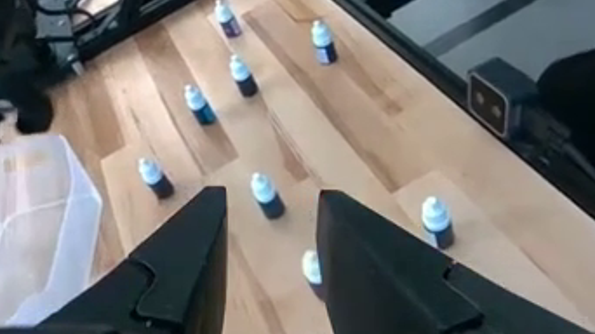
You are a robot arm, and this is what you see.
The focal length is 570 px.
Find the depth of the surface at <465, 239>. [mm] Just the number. 433
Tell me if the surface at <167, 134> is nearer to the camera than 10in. no
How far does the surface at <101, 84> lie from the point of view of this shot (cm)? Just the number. 69.9
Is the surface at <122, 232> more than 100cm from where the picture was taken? no
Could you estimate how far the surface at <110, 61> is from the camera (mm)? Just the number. 732
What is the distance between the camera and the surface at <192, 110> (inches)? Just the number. 22.5
